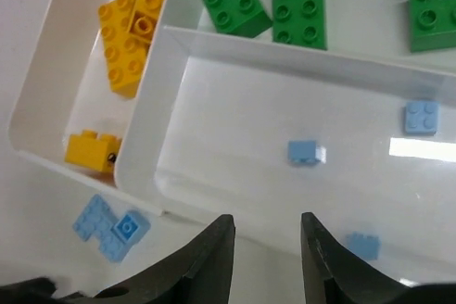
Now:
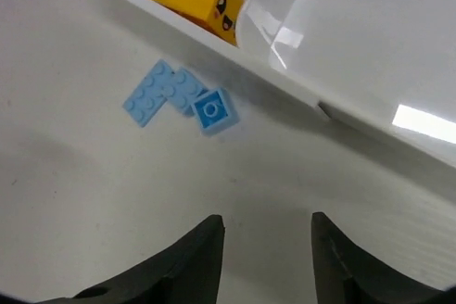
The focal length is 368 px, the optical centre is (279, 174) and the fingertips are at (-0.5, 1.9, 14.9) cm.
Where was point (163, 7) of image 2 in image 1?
[72, 170]
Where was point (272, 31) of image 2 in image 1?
[151, 163]
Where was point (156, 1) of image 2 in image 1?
[71, 165]
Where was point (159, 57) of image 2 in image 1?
[92, 193]
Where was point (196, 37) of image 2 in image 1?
[93, 186]
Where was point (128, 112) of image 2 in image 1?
[75, 232]
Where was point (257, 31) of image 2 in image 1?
[137, 168]
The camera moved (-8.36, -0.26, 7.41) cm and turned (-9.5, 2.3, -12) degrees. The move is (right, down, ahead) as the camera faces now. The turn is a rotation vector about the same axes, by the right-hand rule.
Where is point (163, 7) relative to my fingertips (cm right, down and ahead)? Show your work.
Match in image 1: (72, 170)
Lens distortion: small
With the camera's turn undone = (72, 170) rotated by (9.5, -2.3, 12) degrees = (59, 61)
Disparity in x = 59 − 163 = -104 px
Pixels from centre = 59 − 279 = -220 px
Depth = (focal length × move right − pixels from centre × move ahead) / disparity = (368 × (-8.36) − (-220) × 7.41) / (-104) = (-3076.48 − (-1630.2)) / (-104) = -1446.28 / (-104) = 13.9 cm
Right of the camera = (x − centre x) × depth / focal length = (163 − 279) × 13.9 / 368 = -4.4 cm
Down from the camera = (y − centre y) × depth / focal length = (7 − 174) × 13.9 / 368 = -6.3 cm
From the fingertips = (right, down, depth) − fingertips = (-4.4, -6.3, 13.9) − (-0.5, 1.9, 14.9) = (-3.9, -8.2, -1.0) cm
Would the fingertips close on that exact spot? no
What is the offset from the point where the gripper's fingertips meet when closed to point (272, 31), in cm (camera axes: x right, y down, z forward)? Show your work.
Match in image 1: (151, 163)
Lens distortion: small
With the camera's turn undone = (151, 163) rotated by (9.5, -2.3, 12) degrees = (143, 72)
Disparity in x = 143 − 272 = -129 px
Pixels from centre = 143 − 279 = -136 px
Depth = (focal length × move right − pixels from centre × move ahead) / disparity = (368 × (-8.36) − (-136) × 7.41) / (-129) = (-3076.48 − (-1007.76)) / (-129) = -2068.72 / (-129) = 16.0 cm
Right of the camera = (x − centre x) × depth / focal length = (272 − 279) × 16.0 / 368 = -0.3 cm
Down from the camera = (y − centre y) × depth / focal length = (31 − 174) × 16.0 / 368 = -6.2 cm
From the fingertips = (right, down, depth) − fingertips = (-0.3, -6.2, 16.0) − (-0.5, 1.9, 14.9) = (0.2, -8.1, 1.1) cm
Would the fingertips close on that exact spot? no
